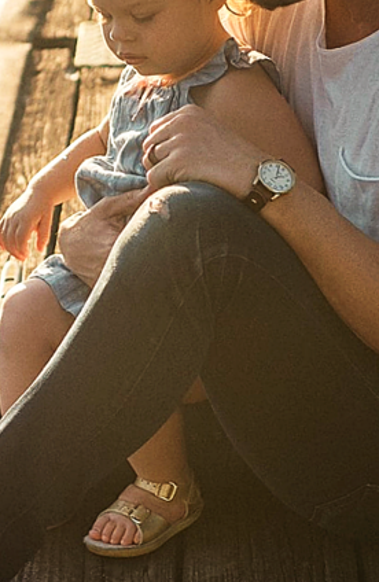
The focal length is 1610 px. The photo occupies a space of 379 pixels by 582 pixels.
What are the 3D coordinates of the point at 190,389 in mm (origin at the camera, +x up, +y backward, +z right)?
(-146, -2409, 1)

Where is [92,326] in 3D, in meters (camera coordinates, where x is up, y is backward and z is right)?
(-0.05, -2.13, -0.13)

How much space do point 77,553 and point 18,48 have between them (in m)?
2.10

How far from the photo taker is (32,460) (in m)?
2.14

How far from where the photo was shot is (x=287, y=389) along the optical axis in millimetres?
2210

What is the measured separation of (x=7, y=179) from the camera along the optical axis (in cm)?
364

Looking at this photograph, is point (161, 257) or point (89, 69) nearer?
point (161, 257)

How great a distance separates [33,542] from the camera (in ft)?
7.15

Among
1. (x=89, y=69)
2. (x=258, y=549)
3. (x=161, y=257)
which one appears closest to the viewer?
(x=161, y=257)

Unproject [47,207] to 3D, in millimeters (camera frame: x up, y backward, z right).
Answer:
(144, -2772, -246)

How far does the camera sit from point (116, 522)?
249cm

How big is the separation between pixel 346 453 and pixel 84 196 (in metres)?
0.65

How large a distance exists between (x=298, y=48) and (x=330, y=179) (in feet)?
0.73

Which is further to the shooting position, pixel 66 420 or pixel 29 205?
pixel 29 205

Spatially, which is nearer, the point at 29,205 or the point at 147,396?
the point at 147,396

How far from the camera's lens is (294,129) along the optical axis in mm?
2365

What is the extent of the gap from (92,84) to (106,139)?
139 centimetres

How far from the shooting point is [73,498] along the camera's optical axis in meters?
2.19

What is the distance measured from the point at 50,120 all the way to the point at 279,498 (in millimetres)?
1684

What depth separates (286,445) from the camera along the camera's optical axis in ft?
7.46

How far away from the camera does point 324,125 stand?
2.34m

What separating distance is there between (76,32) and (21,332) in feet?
6.79

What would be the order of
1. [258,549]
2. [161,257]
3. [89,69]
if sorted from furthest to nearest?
[89,69], [258,549], [161,257]
